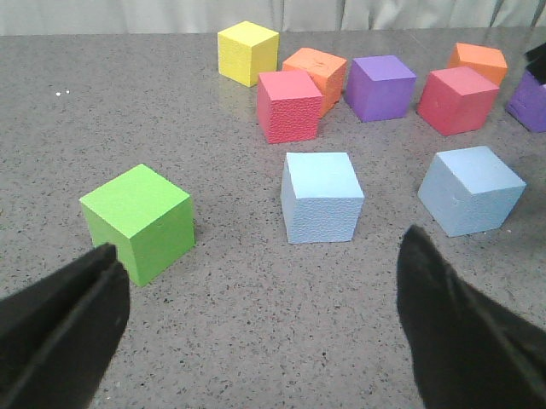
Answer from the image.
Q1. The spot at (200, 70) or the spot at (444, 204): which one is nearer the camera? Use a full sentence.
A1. Between the spot at (200, 70) and the spot at (444, 204), the one closer to the camera is the spot at (444, 204).

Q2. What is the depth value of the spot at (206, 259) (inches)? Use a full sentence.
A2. The spot at (206, 259) appears at a camera distance of 14.3 inches.

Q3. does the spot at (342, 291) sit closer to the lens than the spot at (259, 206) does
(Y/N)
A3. Y

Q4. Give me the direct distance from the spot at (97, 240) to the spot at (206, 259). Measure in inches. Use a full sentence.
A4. The real-world distance between the spot at (97, 240) and the spot at (206, 259) is approximately 3.5 inches.

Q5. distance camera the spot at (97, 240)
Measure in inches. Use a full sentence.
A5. Relative to the camera, the spot at (97, 240) sits at a depth of 13.5 inches.

